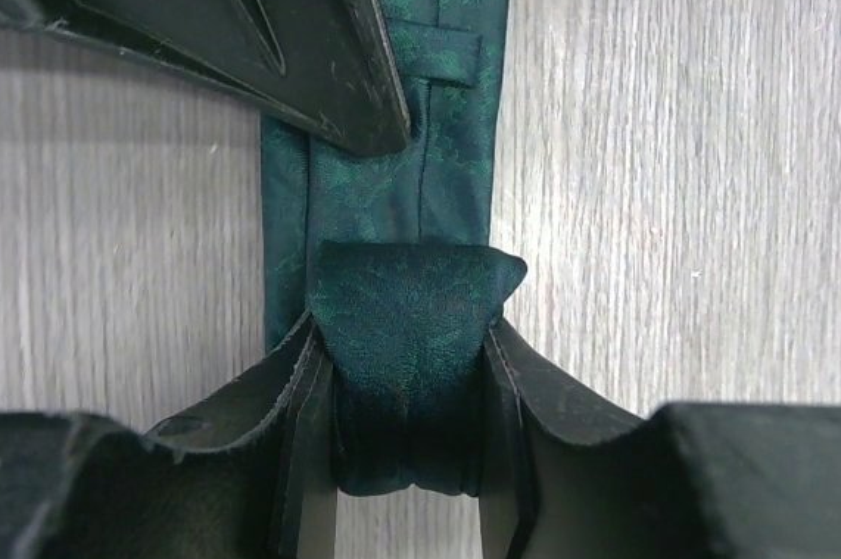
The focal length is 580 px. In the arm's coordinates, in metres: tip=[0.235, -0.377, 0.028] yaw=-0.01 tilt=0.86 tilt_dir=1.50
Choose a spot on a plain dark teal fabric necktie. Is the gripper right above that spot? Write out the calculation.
Plain dark teal fabric necktie: pixel (355, 250)
Going straight down, the gripper lands at: (408, 316)
Error right in the image ≈ -0.013 m
Error up in the image ≈ 0.017 m
Image right, in the arm's axes = (cos(yaw), sin(yaw)) = (cos(-0.01), sin(-0.01)) = (1.000, -0.010)
Image up, in the arm's axes = (-sin(yaw), cos(yaw)) = (0.010, 1.000)
Move = error right · image right + error up · image up = -0.013 · (1.000, -0.010) + 0.017 · (0.010, 1.000) = (-0.013, 0.017) m
New position = tip + move = (0.235, -0.377) + (-0.013, 0.017) = (0.222, -0.360) m
Length of the move = √((-0.013)² + 0.017²) = 0.021 m
Lined up (within 0.02 m)? 0.021 ≥ 0.02, so no
